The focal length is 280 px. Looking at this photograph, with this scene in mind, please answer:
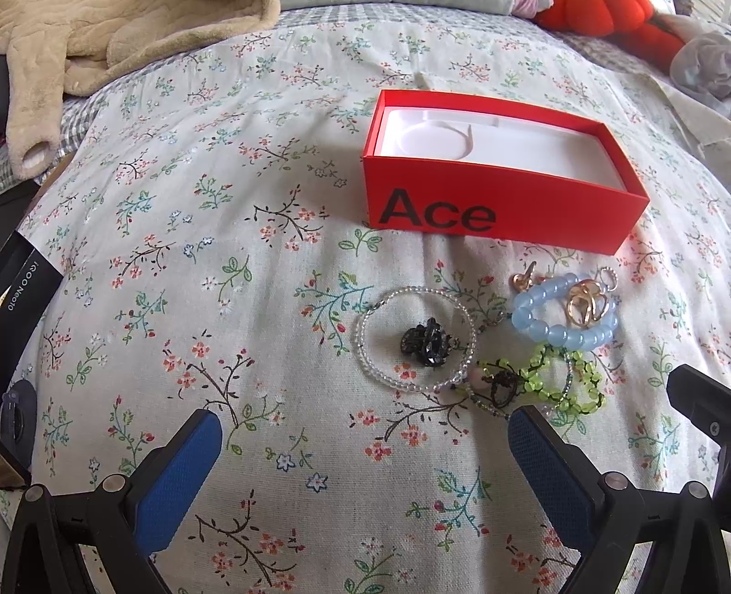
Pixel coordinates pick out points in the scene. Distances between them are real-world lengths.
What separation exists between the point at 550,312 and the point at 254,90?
1.467 ft

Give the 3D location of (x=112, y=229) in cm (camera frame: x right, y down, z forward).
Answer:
(-23.2, -7.2, 23.5)

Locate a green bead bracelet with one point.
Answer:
[570, 379]

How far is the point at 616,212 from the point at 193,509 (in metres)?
0.297

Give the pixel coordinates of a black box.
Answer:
(23,283)

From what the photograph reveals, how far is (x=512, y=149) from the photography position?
19.6 cm

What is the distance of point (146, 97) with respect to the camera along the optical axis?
0.391 m

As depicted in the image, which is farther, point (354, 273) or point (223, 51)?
point (223, 51)

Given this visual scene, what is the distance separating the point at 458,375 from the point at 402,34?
1.523 feet

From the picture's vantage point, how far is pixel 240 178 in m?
0.250

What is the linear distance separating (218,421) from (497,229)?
185 mm

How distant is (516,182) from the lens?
0.525ft

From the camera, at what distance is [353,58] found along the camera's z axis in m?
0.360

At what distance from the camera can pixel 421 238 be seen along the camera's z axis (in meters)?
0.214

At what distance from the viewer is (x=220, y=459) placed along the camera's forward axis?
14.5 centimetres

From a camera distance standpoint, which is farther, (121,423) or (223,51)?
(223,51)

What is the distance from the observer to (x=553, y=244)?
7.74 inches

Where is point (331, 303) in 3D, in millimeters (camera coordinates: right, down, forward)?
(-20, -3, 190)

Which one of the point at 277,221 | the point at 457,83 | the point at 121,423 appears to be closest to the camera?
the point at 121,423

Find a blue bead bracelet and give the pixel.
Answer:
[553,333]

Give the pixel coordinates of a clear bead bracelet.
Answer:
(365, 327)
